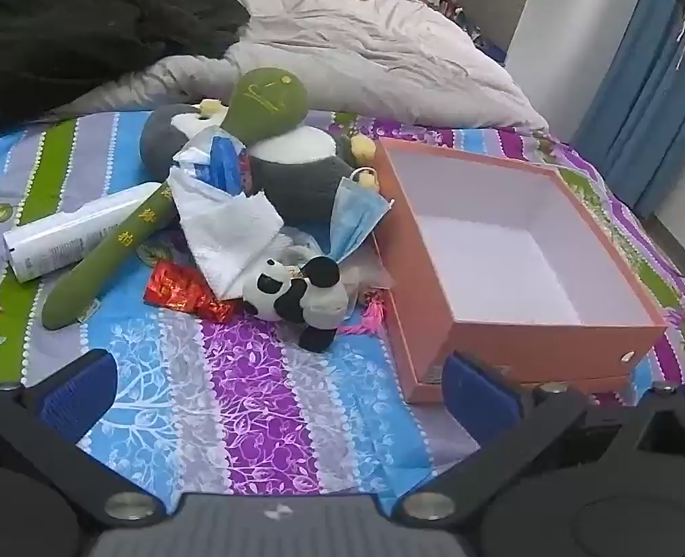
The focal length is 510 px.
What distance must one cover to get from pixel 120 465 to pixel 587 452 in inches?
15.20

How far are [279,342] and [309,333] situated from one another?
0.107 ft

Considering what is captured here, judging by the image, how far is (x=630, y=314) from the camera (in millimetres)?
576

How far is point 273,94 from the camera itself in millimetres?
617

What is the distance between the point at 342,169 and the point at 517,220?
350 millimetres

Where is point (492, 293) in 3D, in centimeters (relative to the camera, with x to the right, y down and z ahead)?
(20.6, 2.2, 67.4)

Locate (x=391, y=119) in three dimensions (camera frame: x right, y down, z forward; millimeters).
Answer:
(97, -301, 935)

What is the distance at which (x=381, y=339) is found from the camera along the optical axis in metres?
0.561

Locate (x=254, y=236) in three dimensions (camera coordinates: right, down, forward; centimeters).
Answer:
(-9.5, -4.5, 54.0)

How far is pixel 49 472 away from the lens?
0.062 meters

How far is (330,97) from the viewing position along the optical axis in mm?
867

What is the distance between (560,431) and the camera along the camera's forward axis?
8.0 centimetres

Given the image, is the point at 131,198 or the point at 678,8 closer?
the point at 131,198

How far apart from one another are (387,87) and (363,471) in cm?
72.2

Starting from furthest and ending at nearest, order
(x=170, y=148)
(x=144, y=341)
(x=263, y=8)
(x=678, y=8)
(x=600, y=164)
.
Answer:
1. (x=600, y=164)
2. (x=678, y=8)
3. (x=263, y=8)
4. (x=170, y=148)
5. (x=144, y=341)

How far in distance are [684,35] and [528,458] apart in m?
2.369

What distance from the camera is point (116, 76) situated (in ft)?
2.323

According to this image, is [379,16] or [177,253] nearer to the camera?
[177,253]

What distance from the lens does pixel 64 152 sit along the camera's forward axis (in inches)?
25.05

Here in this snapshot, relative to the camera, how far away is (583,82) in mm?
2291

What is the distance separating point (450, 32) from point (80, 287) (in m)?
1.413

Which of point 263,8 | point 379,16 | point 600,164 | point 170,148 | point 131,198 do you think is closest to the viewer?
point 131,198

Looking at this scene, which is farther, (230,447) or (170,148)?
(170,148)
